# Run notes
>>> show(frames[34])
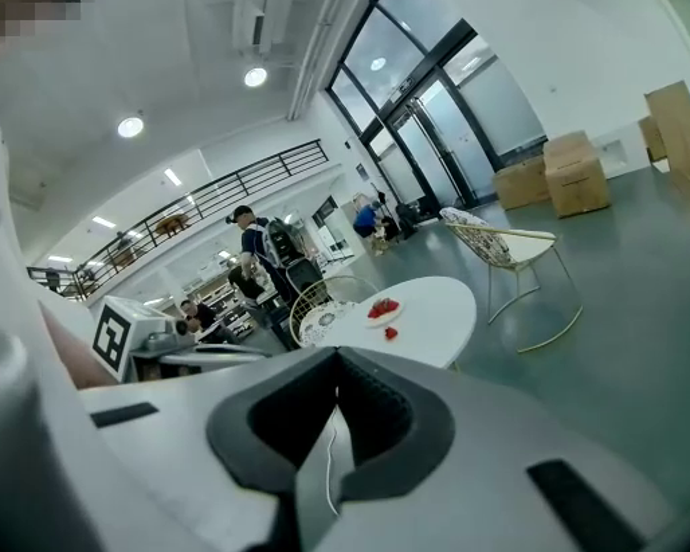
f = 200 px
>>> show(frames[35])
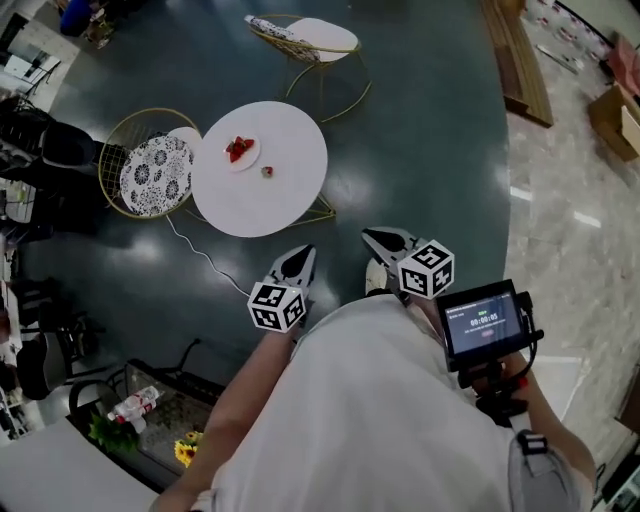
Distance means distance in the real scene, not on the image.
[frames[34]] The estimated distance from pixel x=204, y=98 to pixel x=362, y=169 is 14.4 ft.
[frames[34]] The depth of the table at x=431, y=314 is 1.7 ft.
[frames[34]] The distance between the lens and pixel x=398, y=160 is 13.2 ft.
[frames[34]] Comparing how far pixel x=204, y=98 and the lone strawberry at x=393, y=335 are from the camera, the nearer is the lone strawberry at x=393, y=335.
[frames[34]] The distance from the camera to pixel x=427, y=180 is 12.5 ft.
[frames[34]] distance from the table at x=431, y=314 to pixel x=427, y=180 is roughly 13.8 ft
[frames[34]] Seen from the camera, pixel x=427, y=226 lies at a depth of 13.9 ft.
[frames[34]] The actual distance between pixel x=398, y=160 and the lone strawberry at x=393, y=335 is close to 15.1 ft.
